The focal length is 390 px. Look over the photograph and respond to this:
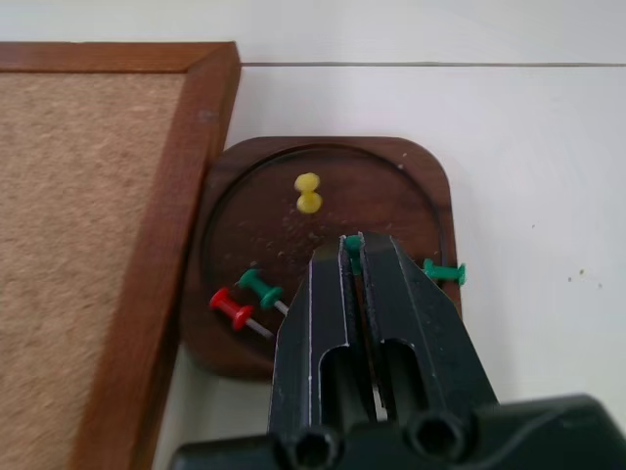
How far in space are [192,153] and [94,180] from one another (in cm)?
4.3

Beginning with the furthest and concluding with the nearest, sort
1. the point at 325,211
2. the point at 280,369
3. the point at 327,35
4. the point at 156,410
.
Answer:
the point at 327,35, the point at 325,211, the point at 156,410, the point at 280,369

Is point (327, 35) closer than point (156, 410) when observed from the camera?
No

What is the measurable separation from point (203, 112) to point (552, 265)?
0.158 metres

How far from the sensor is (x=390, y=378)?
0.194 ft

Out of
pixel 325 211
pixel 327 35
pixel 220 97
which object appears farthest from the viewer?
pixel 327 35

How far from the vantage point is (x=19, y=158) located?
168mm

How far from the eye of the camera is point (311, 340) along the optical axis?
0.065 metres

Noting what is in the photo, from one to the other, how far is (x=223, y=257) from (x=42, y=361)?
70 millimetres

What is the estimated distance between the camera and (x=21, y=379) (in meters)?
0.127

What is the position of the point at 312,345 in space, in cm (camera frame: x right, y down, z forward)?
(0.0, 1.8, 6.4)

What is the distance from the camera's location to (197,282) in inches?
5.44

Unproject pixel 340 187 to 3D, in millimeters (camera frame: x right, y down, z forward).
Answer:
(13, -19, 158)

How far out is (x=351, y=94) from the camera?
0.629 ft

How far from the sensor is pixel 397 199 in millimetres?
154

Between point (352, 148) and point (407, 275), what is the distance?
100mm

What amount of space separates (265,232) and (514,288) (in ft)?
0.317

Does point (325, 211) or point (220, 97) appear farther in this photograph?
point (220, 97)

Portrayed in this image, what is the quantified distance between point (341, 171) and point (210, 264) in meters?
0.065

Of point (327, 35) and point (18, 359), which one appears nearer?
point (18, 359)

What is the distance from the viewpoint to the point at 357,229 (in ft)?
0.482

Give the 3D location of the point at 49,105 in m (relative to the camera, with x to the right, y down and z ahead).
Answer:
(-0.124, -0.062, 0.181)

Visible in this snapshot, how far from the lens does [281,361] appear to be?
6.4 centimetres
